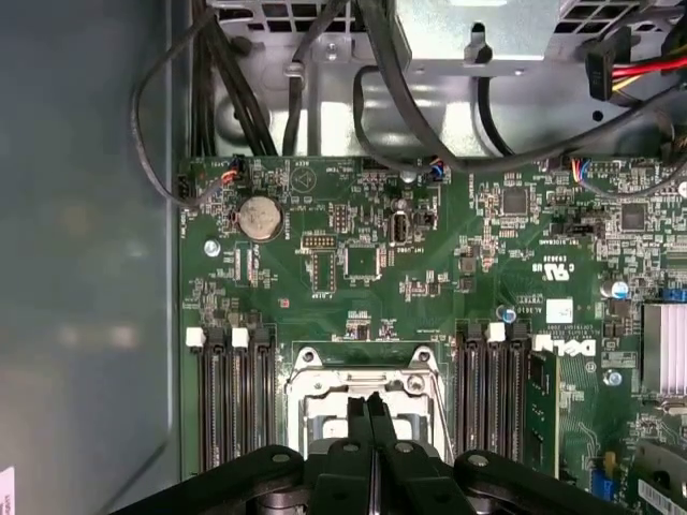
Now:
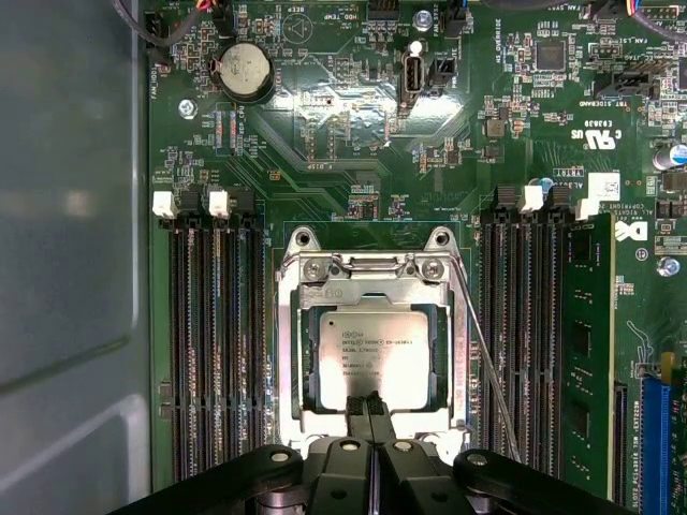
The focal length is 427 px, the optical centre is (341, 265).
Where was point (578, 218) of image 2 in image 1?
[534, 348]
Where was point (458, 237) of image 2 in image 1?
[437, 354]
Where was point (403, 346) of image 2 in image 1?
hidden
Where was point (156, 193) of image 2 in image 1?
[189, 328]
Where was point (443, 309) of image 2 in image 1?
[424, 418]
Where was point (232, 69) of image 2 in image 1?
[249, 218]
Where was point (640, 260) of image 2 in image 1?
[589, 372]
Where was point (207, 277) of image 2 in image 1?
[229, 389]
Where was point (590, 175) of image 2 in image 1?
[548, 301]
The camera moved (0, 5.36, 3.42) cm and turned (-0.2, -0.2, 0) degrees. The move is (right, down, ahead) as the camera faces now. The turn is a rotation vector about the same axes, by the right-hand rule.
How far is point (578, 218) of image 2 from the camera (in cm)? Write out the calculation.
In image 1: (534, 348)
Lens distortion: small
Without the rotation = (534, 348) rotated by (0.2, 0.2, 0) degrees = (536, 347)
Shift in y = 347 - 218 = 129 px
Pixels from centre = 347 - 265 = 82 px
Depth = (focal length × move down - pixels from centre × move ahead) / shift = (427 × 5.36 - 82 × 3.42) / 129 = (2288.72 - 280.44) / 129 = 2008.28 / 129 = 15.6 cm
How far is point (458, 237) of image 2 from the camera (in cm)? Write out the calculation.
In image 1: (437, 354)
Lens distortion: small
Without the rotation = (437, 354) rotated by (0.2, 0.2, 0) degrees = (438, 353)
Shift in y = 353 - 237 = 116 px
Pixels from centre = 353 - 265 = 88 px
Depth = (focal length × move down - pixels from centre × move ahead) / shift = (427 × 5.36 - 88 × 3.42) / 116 = (2288.72 - 300.96) / 116 = 1987.76 / 116 = 17.1 cm
